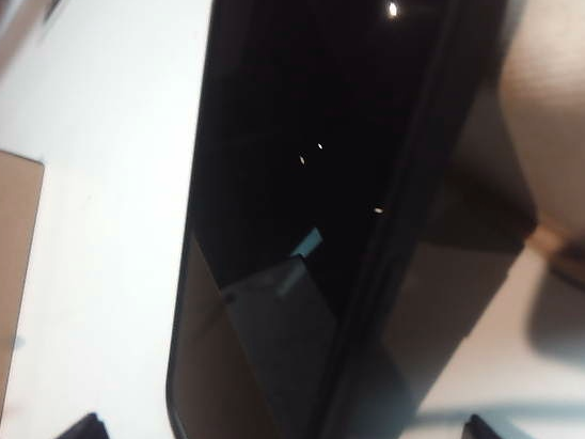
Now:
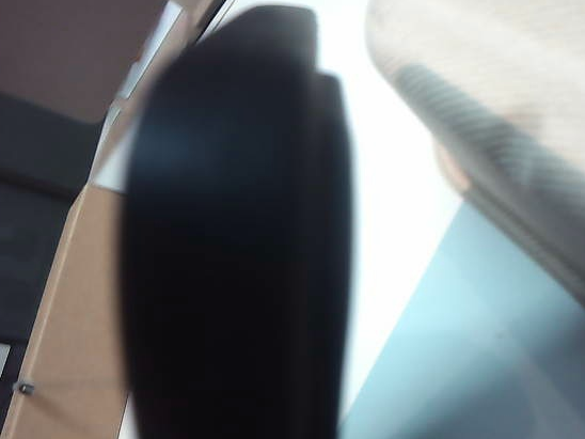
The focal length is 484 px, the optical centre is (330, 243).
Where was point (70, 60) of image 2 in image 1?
out of view
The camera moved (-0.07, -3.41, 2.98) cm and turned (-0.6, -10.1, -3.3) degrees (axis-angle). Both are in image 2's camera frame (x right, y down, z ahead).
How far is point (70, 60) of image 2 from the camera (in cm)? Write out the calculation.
Match in image 1: out of view, so can't triangulate
Depth ≈ 74.2 cm
